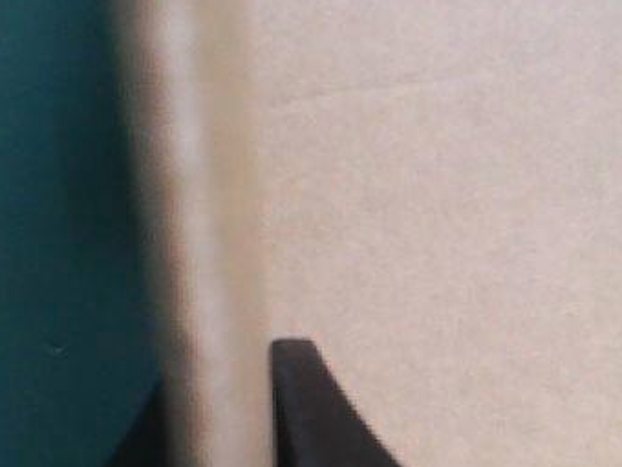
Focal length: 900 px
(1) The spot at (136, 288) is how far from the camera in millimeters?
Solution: 160 mm
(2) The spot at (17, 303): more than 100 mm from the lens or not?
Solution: yes
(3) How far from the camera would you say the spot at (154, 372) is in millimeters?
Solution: 167 mm
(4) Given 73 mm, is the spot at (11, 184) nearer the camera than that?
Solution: no
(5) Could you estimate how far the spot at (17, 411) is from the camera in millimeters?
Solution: 165 mm
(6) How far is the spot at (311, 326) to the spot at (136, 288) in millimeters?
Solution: 32 mm
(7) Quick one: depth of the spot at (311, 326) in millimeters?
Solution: 161 mm
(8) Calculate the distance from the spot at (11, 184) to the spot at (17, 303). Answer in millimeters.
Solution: 22 mm
